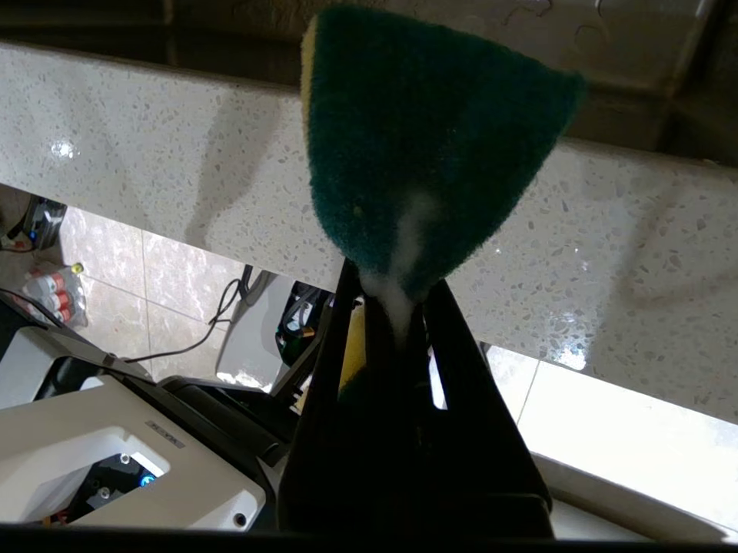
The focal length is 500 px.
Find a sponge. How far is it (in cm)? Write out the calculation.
Position in the image: (437, 112)
Endpoints: (361, 277), (456, 31)
Span in the image = sqrt((456 - 361)**2 + (277 - 31)**2) = 264 px
Real span ~ 4.9 cm
Depth = focal length * real span / span in the image = 500 * 4.9 / 264 = 9.3 cm
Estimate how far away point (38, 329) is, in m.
0.47
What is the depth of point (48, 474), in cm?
34.3
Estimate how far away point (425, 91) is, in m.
0.09
